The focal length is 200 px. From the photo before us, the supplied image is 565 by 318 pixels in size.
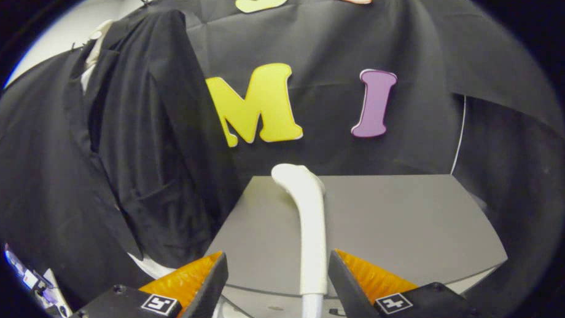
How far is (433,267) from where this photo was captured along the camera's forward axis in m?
0.175

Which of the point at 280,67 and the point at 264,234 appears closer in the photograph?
the point at 264,234

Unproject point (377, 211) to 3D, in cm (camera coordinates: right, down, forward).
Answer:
(17.3, 10.3, 32.2)

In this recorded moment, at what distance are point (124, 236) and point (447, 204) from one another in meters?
0.736

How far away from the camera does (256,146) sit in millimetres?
727

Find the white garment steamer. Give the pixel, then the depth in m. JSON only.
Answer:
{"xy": [309, 222], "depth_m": 0.266}

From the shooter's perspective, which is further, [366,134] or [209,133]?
[366,134]

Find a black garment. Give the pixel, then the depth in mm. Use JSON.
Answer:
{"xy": [147, 137], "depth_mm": 249}

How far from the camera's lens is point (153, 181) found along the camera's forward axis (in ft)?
0.886

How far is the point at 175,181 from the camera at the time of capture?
0.281m

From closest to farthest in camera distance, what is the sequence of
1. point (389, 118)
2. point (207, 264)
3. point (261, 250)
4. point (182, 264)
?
point (207, 264)
point (261, 250)
point (182, 264)
point (389, 118)

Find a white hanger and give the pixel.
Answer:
(94,51)

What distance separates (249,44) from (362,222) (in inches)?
26.26

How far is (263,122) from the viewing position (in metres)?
0.676

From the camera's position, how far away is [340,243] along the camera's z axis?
0.262 m

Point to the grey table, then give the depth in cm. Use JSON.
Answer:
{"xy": [410, 222], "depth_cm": 27.4}

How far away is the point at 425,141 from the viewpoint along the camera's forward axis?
2.092 feet

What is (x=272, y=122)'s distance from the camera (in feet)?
2.209

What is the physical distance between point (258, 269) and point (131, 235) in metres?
0.324

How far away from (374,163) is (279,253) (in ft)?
2.065

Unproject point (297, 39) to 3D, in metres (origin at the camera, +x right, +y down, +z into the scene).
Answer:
(0.049, -0.451, 0.546)
